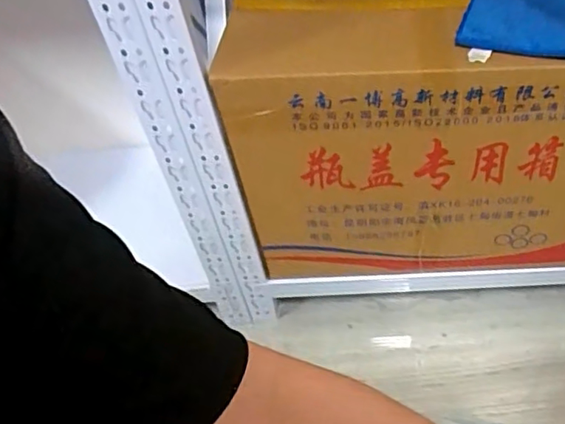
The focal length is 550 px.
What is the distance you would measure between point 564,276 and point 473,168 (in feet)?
1.229

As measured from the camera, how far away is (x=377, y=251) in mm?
997

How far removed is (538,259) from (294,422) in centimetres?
79.4

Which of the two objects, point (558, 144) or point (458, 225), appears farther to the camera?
point (458, 225)

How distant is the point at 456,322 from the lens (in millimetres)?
1119

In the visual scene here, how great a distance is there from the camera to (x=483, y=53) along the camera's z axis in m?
0.704

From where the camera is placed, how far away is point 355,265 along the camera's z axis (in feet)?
3.406

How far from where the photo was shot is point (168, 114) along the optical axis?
811 mm

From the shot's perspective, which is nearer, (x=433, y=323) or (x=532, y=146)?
(x=532, y=146)

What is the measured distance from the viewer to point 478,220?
906mm

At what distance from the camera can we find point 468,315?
112.2 cm

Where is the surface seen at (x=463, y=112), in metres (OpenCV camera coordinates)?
(0.252, -0.139, 0.736)

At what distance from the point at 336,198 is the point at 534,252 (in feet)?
1.286

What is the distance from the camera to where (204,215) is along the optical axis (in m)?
0.967

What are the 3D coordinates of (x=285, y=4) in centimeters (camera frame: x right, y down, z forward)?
(0.5, -32.8, 86.8)

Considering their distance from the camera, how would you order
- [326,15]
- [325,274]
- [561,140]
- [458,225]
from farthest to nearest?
[325,274] > [458,225] > [326,15] > [561,140]

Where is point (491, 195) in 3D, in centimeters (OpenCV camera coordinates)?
(33.8, -2.5, 85.4)

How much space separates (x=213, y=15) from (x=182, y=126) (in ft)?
0.751

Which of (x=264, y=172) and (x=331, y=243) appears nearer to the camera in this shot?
(x=264, y=172)

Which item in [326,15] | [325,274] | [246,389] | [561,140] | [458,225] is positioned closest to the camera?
[246,389]

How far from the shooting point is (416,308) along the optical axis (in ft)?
3.807

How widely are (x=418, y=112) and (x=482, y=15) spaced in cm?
17.2

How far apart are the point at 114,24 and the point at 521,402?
3.008 ft
